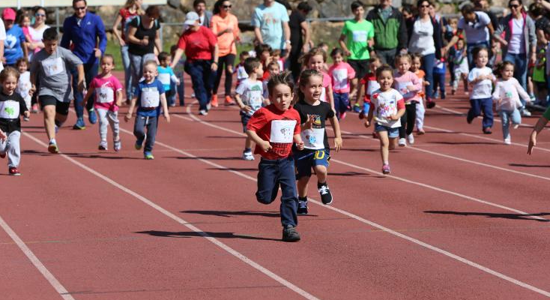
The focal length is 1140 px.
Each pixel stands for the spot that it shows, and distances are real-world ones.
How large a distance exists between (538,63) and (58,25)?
49.1 feet

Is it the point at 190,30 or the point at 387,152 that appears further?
the point at 190,30

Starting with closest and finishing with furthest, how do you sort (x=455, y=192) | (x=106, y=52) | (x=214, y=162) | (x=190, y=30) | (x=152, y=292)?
(x=152, y=292) < (x=455, y=192) < (x=214, y=162) < (x=190, y=30) < (x=106, y=52)

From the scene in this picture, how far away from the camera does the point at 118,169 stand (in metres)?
15.2

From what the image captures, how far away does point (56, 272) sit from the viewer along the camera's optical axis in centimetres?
887

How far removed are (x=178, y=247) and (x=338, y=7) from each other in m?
30.1

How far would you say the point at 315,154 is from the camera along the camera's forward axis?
1155cm

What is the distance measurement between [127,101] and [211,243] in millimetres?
13864

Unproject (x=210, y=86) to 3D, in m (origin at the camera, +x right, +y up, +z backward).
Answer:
(-1.27, 1.26, -22.65)

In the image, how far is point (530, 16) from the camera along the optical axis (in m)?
22.6

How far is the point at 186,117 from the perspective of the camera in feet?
72.2

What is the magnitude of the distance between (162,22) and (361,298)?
2951 cm

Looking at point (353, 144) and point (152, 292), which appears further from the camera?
point (353, 144)

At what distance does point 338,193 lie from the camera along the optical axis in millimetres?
13099

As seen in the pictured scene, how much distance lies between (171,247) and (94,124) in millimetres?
11319

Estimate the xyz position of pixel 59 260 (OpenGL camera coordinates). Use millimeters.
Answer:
(-1766, -906, -9332)

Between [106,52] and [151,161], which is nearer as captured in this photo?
[151,161]

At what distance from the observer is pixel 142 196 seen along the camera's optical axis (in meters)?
12.9

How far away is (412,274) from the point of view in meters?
8.85

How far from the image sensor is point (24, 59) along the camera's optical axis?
67.7 ft

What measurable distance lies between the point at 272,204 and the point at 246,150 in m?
3.68

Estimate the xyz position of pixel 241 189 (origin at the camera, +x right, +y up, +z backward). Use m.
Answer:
(-0.39, -0.46, -13.43)

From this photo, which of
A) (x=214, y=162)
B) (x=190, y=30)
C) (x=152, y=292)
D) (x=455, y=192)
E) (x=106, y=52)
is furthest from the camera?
(x=106, y=52)
